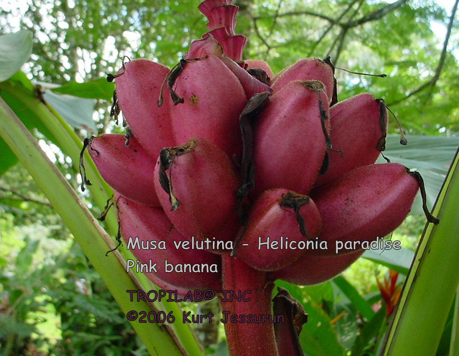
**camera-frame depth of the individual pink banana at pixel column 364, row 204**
Around 30.3 cm.

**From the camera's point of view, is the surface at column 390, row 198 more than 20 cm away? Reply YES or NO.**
YES.

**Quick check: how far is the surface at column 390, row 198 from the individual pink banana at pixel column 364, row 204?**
Around 1.3 cm.

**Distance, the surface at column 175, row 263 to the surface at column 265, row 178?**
Around 7.1 cm.

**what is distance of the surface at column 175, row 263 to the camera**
Around 32.7 cm.

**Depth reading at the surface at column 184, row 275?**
Around 32.9 cm.

